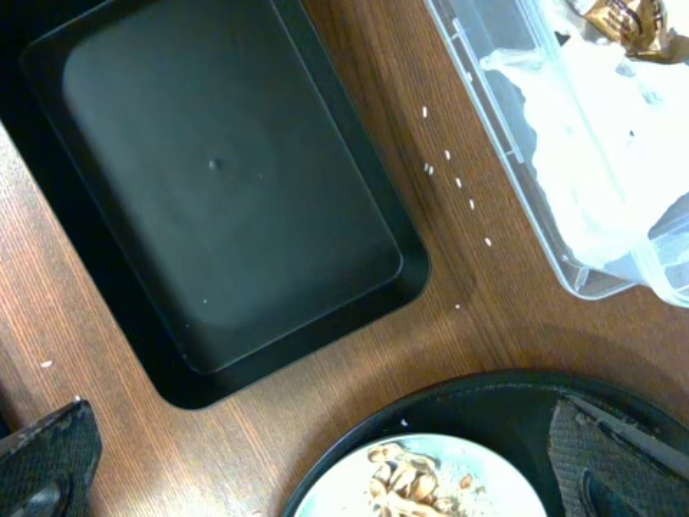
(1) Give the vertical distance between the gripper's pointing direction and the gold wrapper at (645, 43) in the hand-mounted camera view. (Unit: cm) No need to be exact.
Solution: 7 cm up
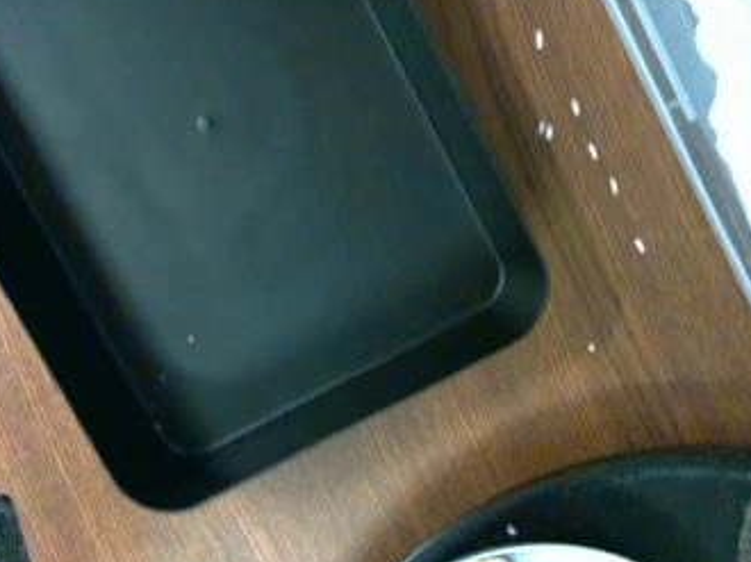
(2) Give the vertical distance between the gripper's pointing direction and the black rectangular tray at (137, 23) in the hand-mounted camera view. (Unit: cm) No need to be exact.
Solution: 3 cm up
